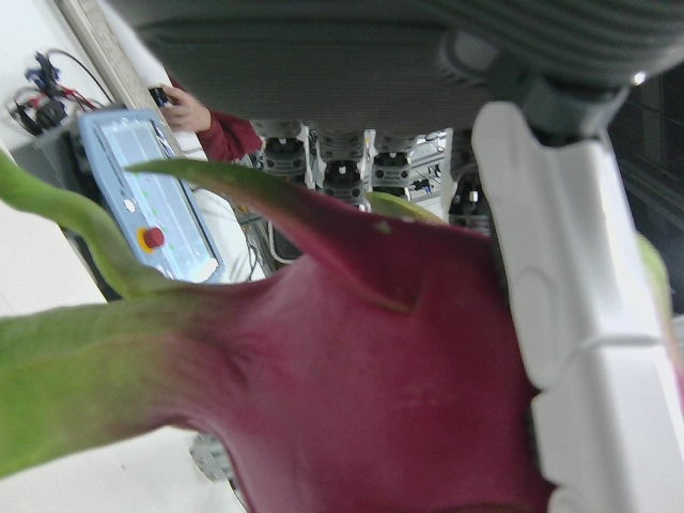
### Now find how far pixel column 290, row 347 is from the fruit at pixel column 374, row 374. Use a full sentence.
The direct distance between the fruit at pixel column 374, row 374 and pixel column 290, row 347 works out to 2.0 cm.

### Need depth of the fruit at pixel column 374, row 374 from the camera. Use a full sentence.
The fruit at pixel column 374, row 374 appears at a camera distance of 9.7 cm.

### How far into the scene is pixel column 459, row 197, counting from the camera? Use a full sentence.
Measured from the camera, pixel column 459, row 197 is 17.1 cm away.

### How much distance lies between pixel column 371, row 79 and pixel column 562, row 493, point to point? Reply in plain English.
Straight-line distance, pixel column 371, row 79 to pixel column 562, row 493: 7.1 cm.

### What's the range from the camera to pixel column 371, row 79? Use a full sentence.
The estimated depth of pixel column 371, row 79 from the camera is 8.4 cm.

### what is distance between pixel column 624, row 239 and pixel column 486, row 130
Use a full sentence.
Pixel column 624, row 239 and pixel column 486, row 130 are 2.7 cm apart.

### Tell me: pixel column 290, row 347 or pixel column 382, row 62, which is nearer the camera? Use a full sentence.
The nearer to the camera, of pixel column 290, row 347 and pixel column 382, row 62, is pixel column 382, row 62.

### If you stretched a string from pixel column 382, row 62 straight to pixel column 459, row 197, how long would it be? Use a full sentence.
The Euclidean distance from pixel column 382, row 62 to pixel column 459, row 197 measures 9.7 cm.

